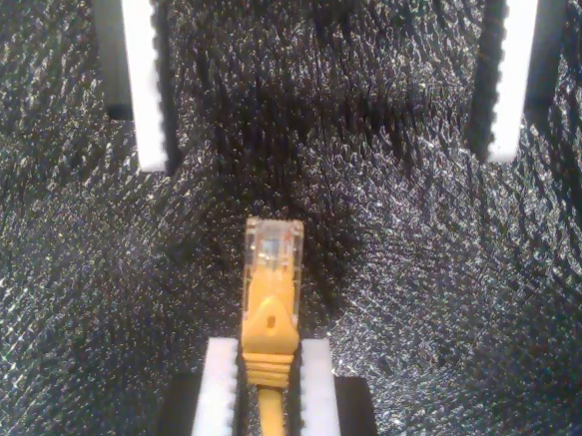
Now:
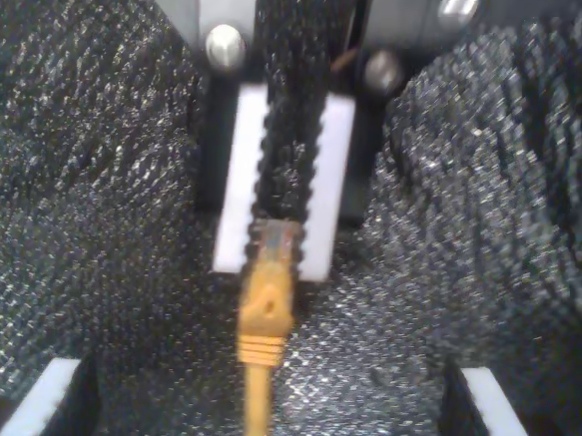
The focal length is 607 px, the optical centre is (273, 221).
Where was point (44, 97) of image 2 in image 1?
[30, 97]
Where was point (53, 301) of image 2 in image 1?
[52, 304]
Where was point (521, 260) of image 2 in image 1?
[531, 238]
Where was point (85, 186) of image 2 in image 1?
[77, 185]
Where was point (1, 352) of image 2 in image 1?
[4, 358]
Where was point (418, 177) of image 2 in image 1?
[418, 157]
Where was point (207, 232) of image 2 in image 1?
[203, 226]
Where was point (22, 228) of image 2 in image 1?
[17, 232]
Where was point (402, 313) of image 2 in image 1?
[409, 299]
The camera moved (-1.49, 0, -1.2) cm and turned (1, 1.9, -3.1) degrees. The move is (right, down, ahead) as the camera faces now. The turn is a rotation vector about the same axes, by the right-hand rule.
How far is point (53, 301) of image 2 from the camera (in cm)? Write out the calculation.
Same point in image 1: (52, 304)
Lens distortion: small
Corrected for the turn = (52, 304) rotated by (-1, -1.9, 3.1) degrees = (24, 303)
Disparity in x = 24 - 53 = -29 px
Pixels from centre = 24 - 273 = -249 px
Depth = (focal length * move right - pixels from centre * move ahead) / disparity = (607 * (-1.49) - (-249) * (-1.2)) / (-29) = (-904.43 - 298.8) / (-29) = -1203.23 / (-29) = 41.5 cm
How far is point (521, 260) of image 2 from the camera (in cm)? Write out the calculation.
Same point in image 1: (531, 238)
Lens distortion: small
Corrected for the turn = (531, 238) rotated by (-1, -1.9, 3.1) degrees = (506, 262)
Disparity in x = 506 - 521 = -15 px
Pixels from centre = 506 - 273 = 233 px
Depth = (focal length * move right - pixels from centre * move ahead) / disparity = (607 * (-1.49) - 233 * (-1.2)) / (-15) = (-904.43 - (-279.6)) / (-15) = -624.83 / (-15) = 41.7 cm
